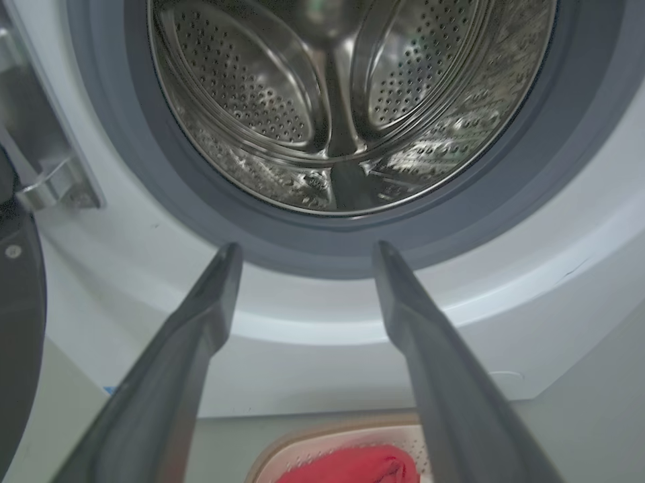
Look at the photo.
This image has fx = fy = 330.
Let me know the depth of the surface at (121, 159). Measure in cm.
21.7 centimetres.
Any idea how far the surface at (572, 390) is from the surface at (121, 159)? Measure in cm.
71.0 centimetres.
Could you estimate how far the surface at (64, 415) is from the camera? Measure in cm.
47.9 centimetres.
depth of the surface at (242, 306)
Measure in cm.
32.9 centimetres.
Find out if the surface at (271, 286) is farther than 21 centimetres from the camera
Yep.
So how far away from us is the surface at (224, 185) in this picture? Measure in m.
0.316 metres.
